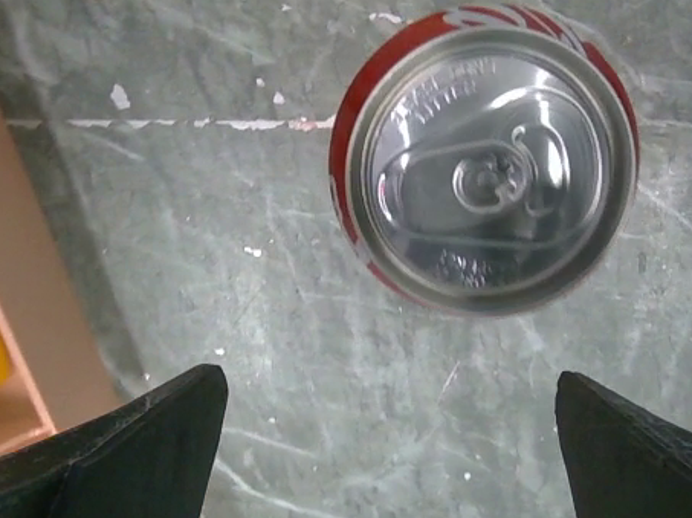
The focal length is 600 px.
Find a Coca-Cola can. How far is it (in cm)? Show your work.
Location: (483, 148)
Endpoints: (484, 6), (484, 314)
Apparent size = 314 - 6 = 308 px
Real size: about 5.8 cm
Depth = focal length * real size / apparent size = 600 * 5.8 / 308 = 11.3 cm
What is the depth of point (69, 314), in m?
0.242
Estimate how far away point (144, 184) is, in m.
0.232
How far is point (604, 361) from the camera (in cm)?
24.4
